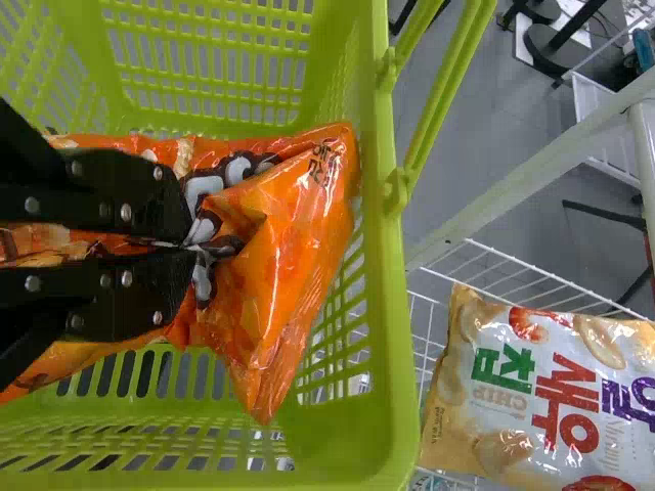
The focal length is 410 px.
Prompt: How far does the camera sit from the point at <425, 130> in centimeters? No need to be exact.
Response: Close to 14 cm.

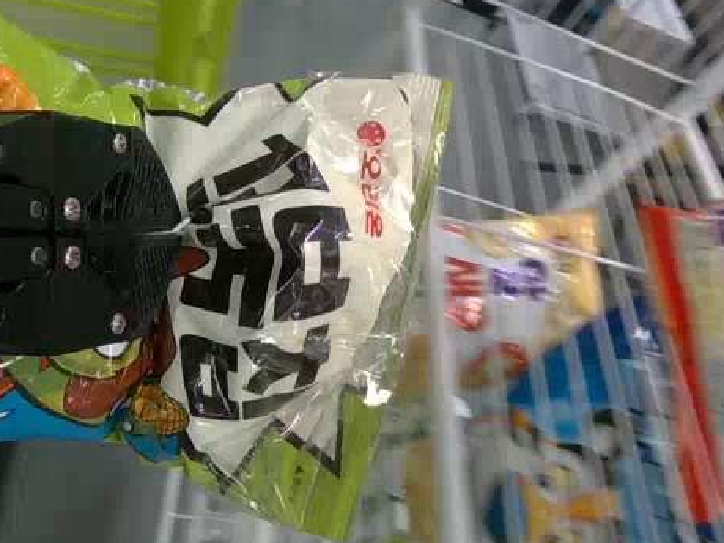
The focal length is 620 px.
Prompt: How far does the camera sit from the point at <304, 233> in centimeters? No need to be exact.
Response: Close to 19 cm.

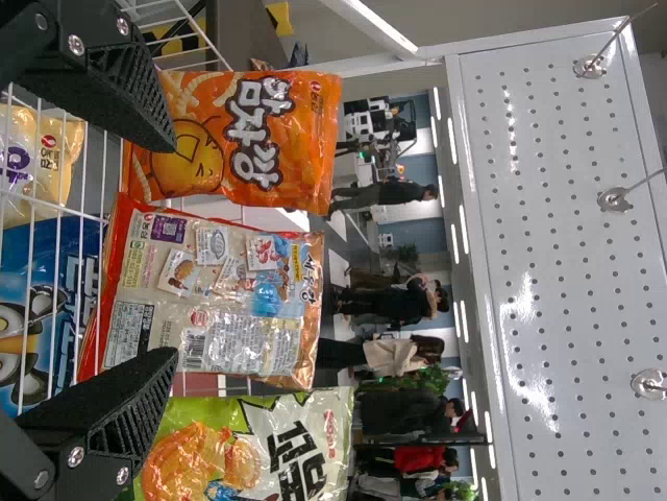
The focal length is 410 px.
Prompt: How far does the camera sit from the point at <216, 373> in centimeters? No need to be exact.
Response: Close to 38 cm.

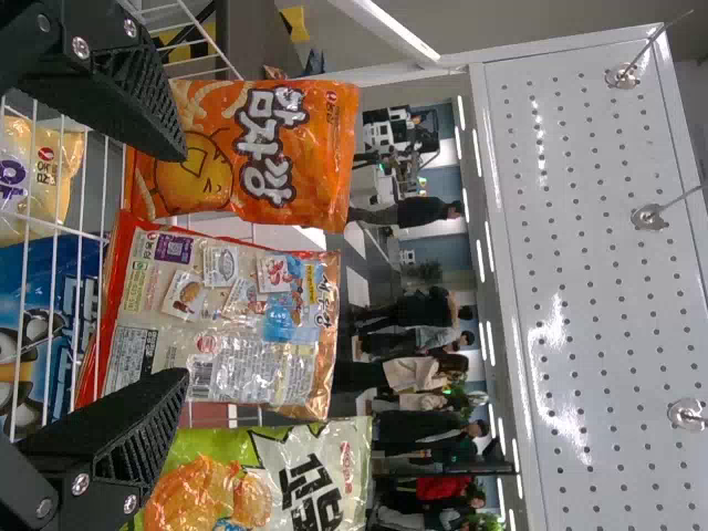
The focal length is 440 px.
Prompt: How far does the camera sit from the point at <683, 166> in centimeters? No need to be exact.
Response: Close to 40 cm.

